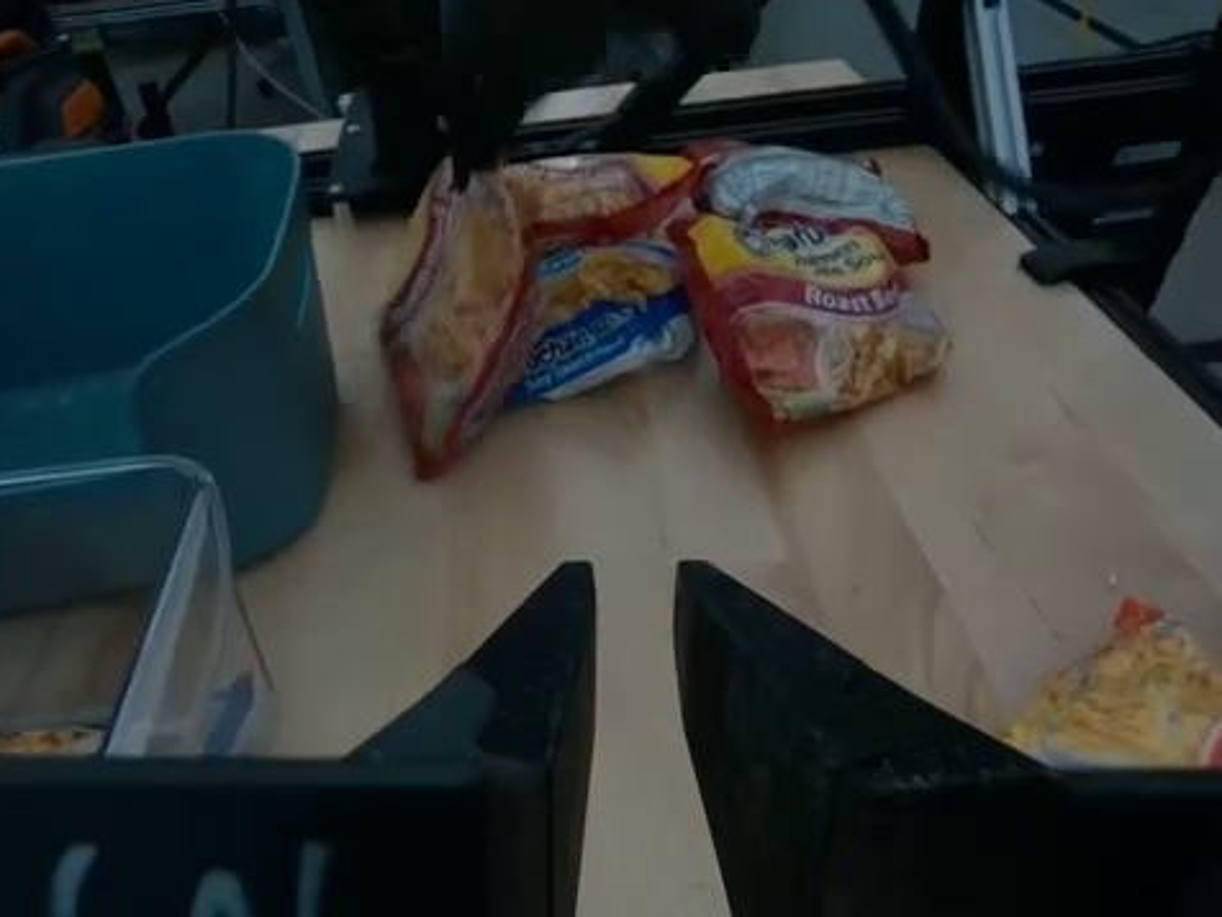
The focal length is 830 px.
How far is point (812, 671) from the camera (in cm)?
7.4
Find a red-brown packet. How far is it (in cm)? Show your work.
Pixel: (458, 314)
Endpoints: (415, 467), (505, 180)
Apparent size = √((505 − 415)² + (467 − 180)²) = 301 px
Physical size ≈ 13.1 cm
Depth = focal length × physical size ÷ apparent size = 830 × 13.1 ÷ 301 = 36.1 cm
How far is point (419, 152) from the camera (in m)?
0.555
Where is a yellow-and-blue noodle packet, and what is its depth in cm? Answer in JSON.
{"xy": [619, 327], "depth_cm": 38.3}
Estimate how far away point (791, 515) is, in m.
0.338
